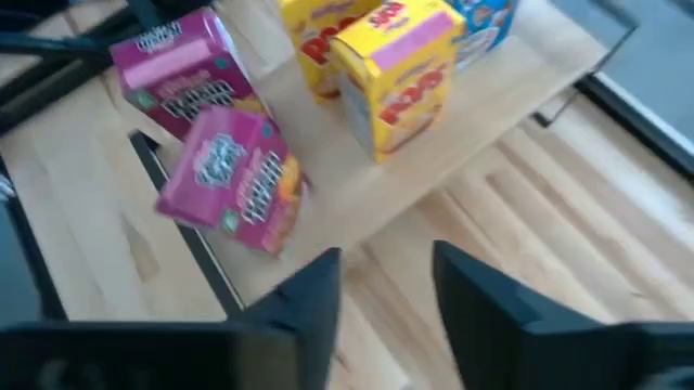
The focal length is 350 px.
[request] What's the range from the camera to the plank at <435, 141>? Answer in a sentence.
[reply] In camera coordinates, the plank at <435, 141> has a depth of 318 mm.
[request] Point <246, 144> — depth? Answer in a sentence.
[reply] The distance from the camera to point <246, 144> comes out to 197 mm.
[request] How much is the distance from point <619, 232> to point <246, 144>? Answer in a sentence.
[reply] Going straight from point <619, 232> to point <246, 144> covers 443 mm.
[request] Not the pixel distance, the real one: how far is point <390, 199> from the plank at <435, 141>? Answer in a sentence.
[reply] The plank at <435, 141> lies at a distance from point <390, 199> of about 68 mm.
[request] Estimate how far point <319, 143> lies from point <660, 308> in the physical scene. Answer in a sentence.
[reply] The distance separating point <660, 308> and point <319, 143> is roughly 416 mm.
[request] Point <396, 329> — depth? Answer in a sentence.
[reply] Point <396, 329> has a depth from the camera of 412 mm.
